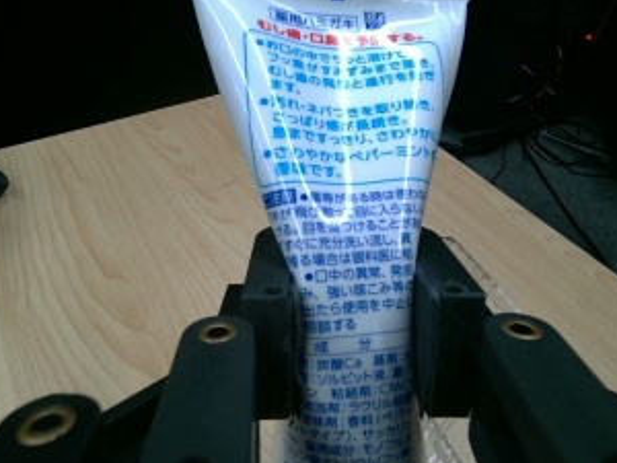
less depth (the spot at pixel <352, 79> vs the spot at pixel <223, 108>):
spot at pixel <352, 79>
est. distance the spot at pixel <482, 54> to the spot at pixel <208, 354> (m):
1.630
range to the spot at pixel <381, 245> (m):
0.082
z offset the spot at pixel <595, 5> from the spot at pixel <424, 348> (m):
1.466
